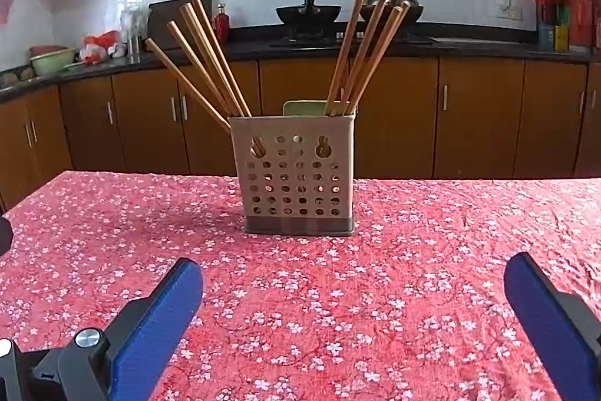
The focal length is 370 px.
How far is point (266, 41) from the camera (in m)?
1.745
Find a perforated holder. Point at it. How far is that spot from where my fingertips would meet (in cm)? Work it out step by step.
Where the fingertips would meet: at (357, 254), depth ≈ 12.9 cm
Perforated holder: at (294, 179), depth ≈ 39.0 cm
Ahead = object depth − fingertip depth = 39.0 − 12.9 = 26.1 cm
Right of the fingertips ≈ -6.6 cm
Down from the fingertips ≈ -0.9 cm
Straight-line distance = √(ahead² + right² + down²) = √(26.1² + (-6.6)² + (-0.9)²) = 26.9 cm
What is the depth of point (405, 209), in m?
0.475
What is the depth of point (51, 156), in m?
1.383
